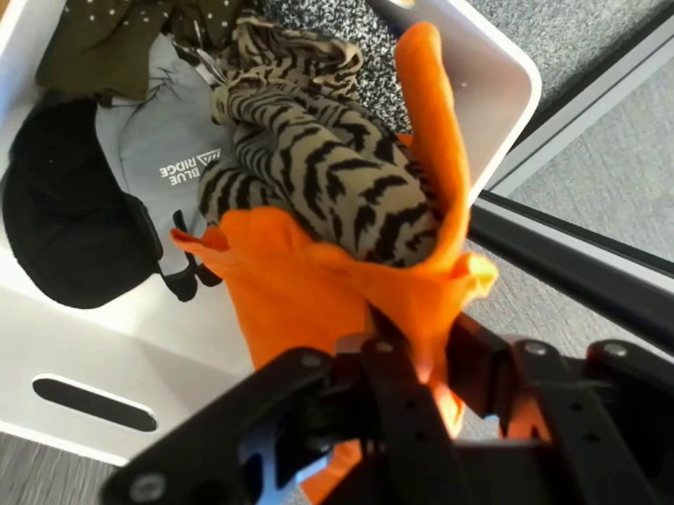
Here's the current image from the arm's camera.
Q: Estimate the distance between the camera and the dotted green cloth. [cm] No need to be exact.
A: 36 cm.
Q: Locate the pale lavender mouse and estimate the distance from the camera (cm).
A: Pale lavender mouse not found.
